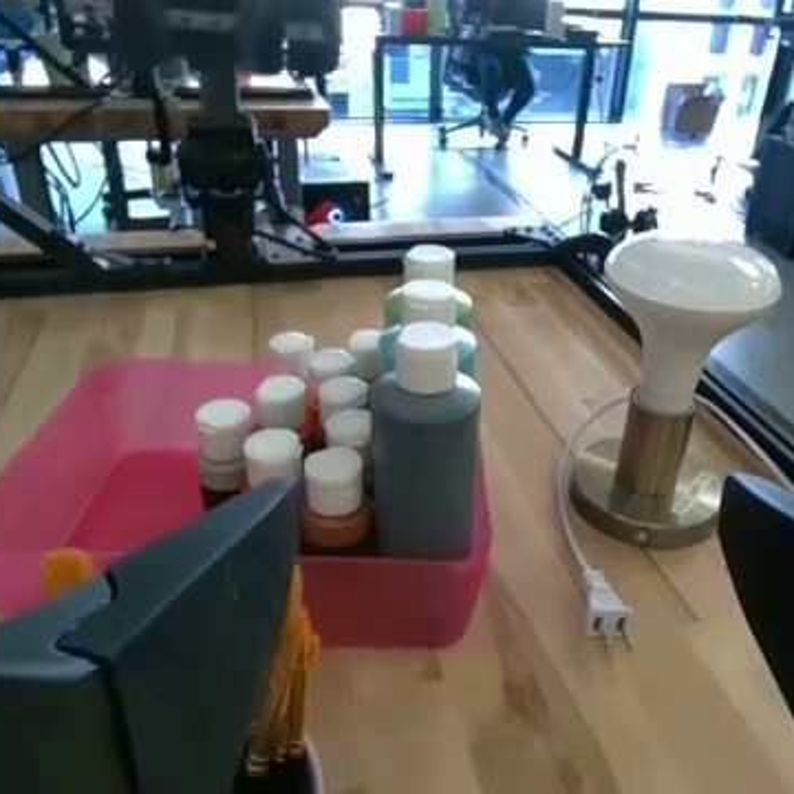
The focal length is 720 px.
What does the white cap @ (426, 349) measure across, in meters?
Looks like 0.025 m.

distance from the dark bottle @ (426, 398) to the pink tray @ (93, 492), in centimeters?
Straight line: 27.1 cm.

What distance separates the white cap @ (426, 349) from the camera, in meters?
I'd estimate 0.298 m.

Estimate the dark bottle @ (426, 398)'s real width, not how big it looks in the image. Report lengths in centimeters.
Something like 4.7 cm.

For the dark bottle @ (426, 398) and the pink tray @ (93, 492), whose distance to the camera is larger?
Probably the pink tray.

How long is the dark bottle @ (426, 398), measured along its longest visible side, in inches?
It measures roughly 4.3 in.

